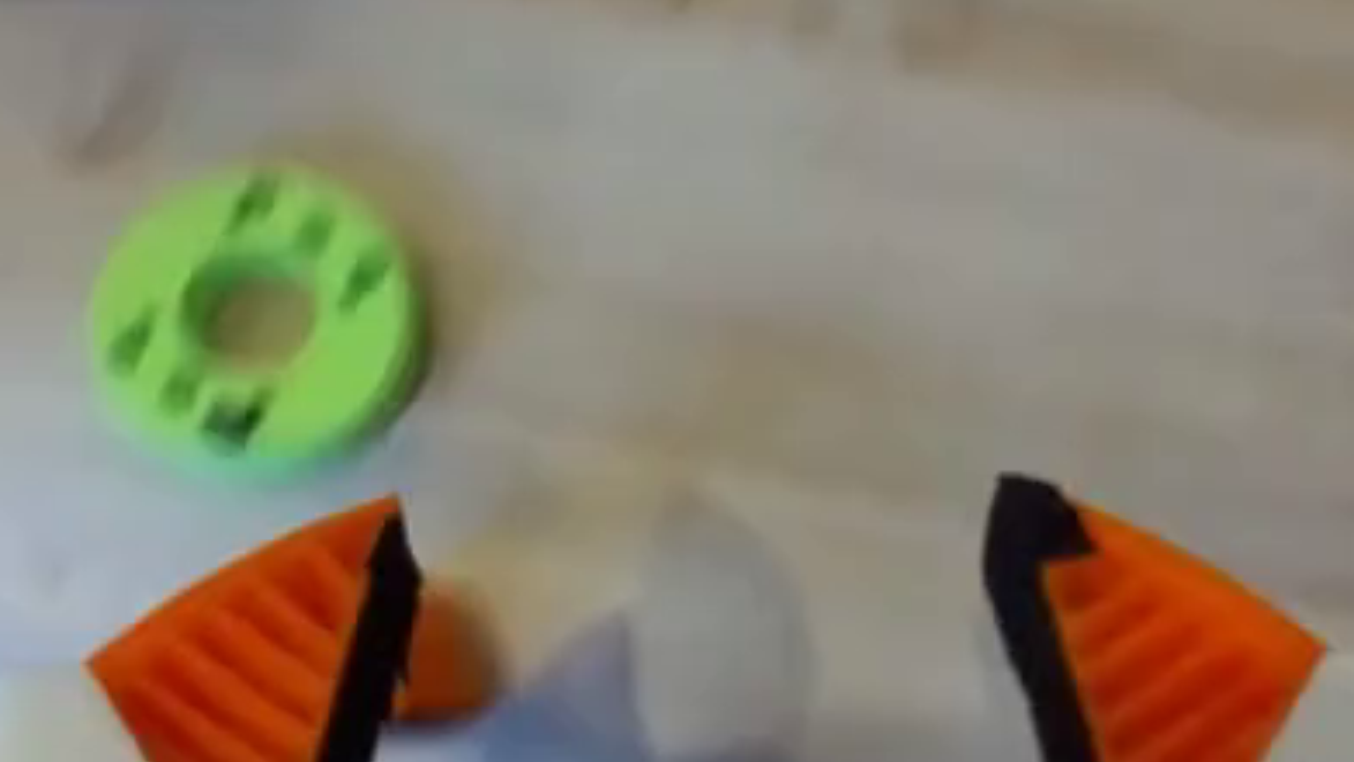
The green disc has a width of 9 cm.
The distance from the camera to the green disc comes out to 35 cm.
